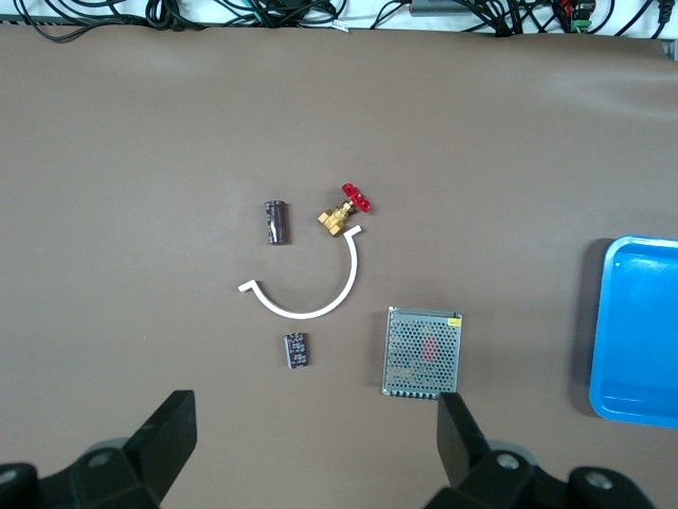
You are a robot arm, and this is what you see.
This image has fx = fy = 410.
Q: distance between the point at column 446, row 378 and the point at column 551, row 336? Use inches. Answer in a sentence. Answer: Measured point to point, the point at column 446, row 378 and the point at column 551, row 336 are 6.9 inches apart.
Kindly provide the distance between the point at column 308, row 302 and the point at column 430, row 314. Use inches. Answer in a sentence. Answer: The Euclidean distance from the point at column 308, row 302 to the point at column 430, row 314 measures 7.1 inches.
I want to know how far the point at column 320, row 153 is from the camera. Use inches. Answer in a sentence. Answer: The distance from the camera to the point at column 320, row 153 is 24.4 inches.
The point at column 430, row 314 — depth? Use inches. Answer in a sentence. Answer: The point at column 430, row 314 lies at roughly 23.5 inches from the camera.
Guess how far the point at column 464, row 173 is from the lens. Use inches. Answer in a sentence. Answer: The point at column 464, row 173 sits 24.2 inches from the camera.
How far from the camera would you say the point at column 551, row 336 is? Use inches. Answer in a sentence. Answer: Seen from the camera, the point at column 551, row 336 lies at a depth of 23.9 inches.
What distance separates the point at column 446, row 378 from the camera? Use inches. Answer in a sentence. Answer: The range from the camera to the point at column 446, row 378 is 22.6 inches.
